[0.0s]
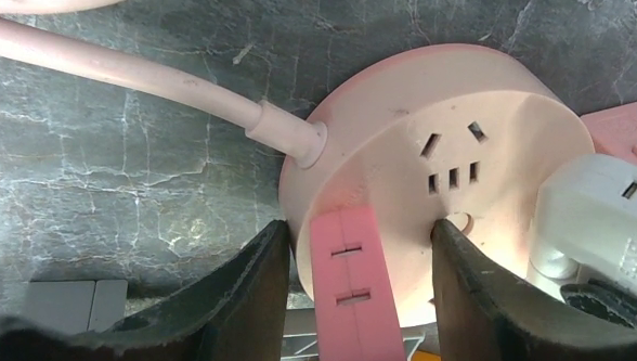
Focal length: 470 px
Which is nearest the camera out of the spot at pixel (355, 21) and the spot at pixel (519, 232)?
spot at pixel (355, 21)
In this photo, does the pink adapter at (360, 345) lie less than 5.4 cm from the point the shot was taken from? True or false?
false
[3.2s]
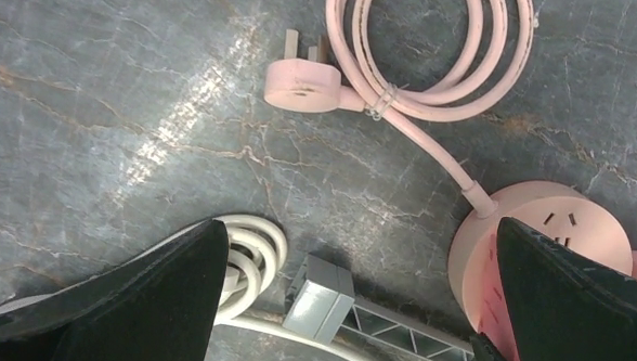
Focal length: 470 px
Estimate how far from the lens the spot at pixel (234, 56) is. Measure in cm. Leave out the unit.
24.5
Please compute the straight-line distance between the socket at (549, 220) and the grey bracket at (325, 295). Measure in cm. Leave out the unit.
12.6
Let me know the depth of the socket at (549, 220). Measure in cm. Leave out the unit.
24.1
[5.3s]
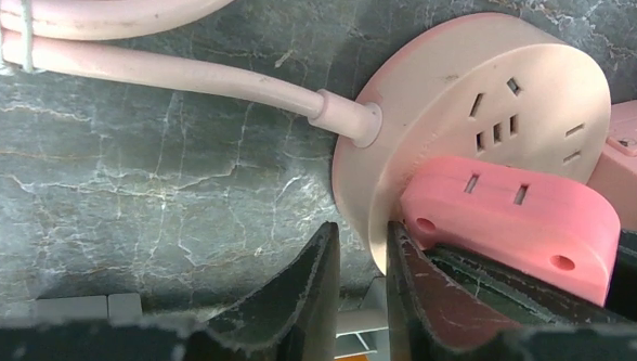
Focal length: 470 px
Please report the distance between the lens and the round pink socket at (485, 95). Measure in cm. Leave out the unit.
13.0
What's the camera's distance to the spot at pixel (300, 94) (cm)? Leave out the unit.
12.2
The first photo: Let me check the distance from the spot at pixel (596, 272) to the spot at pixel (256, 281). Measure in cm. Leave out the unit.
8.7
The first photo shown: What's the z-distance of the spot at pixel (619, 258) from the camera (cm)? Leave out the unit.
10.9
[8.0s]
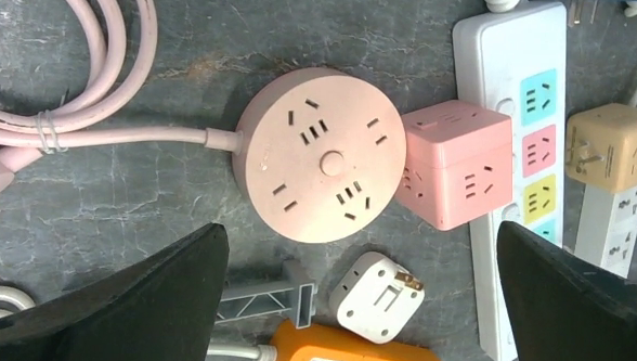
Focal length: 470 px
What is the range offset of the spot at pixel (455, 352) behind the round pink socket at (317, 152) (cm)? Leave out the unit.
15.6
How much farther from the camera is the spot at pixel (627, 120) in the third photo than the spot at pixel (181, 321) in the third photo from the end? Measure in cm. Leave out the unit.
7.2
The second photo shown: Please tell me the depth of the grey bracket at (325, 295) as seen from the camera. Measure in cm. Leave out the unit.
24.9
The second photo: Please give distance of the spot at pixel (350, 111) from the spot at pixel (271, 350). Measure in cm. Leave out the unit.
15.5
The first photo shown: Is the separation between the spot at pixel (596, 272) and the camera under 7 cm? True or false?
false
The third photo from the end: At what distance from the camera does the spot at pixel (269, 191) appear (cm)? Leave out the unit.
26.6
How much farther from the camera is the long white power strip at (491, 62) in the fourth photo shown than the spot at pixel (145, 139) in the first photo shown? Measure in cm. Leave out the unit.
15.1
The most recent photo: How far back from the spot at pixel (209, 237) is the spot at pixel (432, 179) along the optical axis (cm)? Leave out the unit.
13.6
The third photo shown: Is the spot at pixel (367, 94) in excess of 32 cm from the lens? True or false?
false
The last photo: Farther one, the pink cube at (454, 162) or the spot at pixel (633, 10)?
spot at pixel (633, 10)
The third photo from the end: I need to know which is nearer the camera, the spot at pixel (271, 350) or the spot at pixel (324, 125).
spot at pixel (324, 125)
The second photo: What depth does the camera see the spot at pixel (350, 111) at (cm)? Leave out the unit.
25.3
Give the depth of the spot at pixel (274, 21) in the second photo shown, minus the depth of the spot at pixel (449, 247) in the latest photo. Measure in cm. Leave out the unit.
-13.0
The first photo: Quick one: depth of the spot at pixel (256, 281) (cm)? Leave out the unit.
9.8
